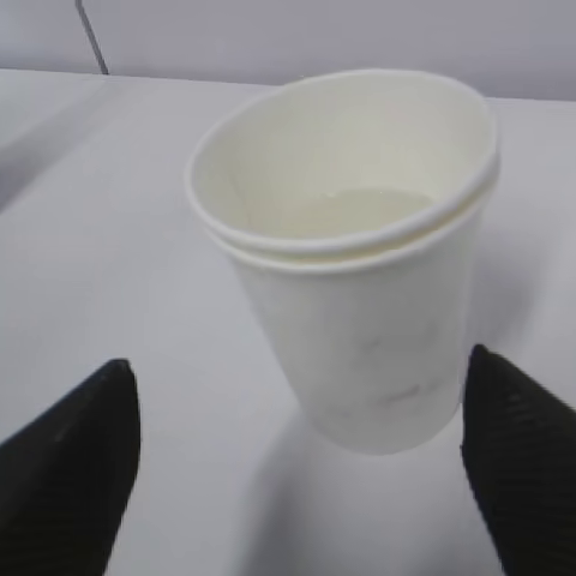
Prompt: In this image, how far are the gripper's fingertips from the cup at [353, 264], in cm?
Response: 2.9

